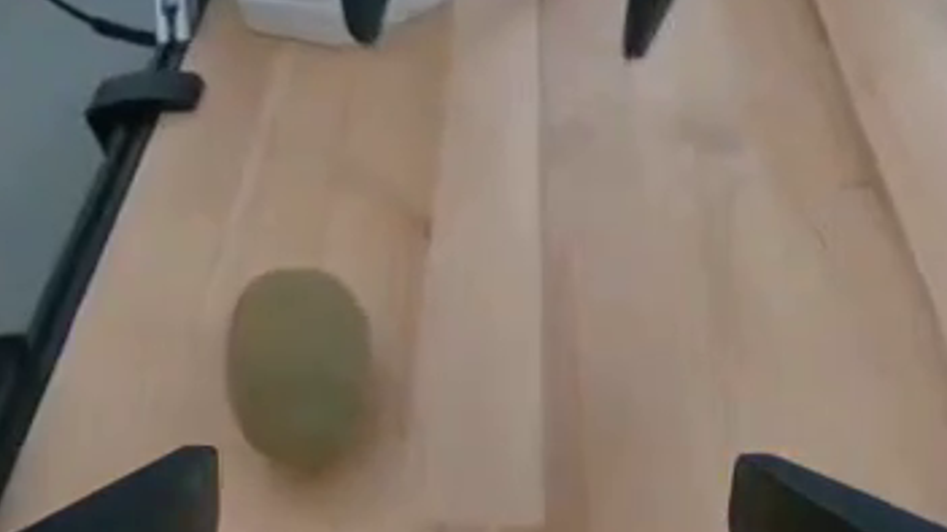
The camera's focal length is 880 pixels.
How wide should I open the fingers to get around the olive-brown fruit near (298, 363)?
4.7 cm
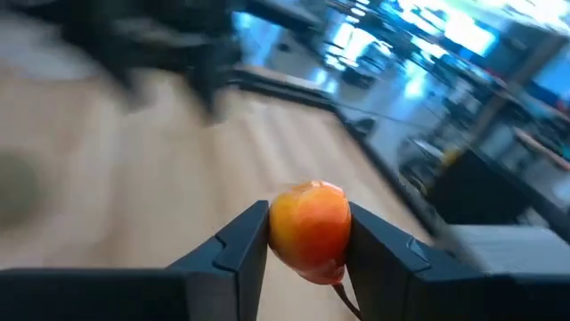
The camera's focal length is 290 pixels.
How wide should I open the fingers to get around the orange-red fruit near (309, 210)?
2.5 cm
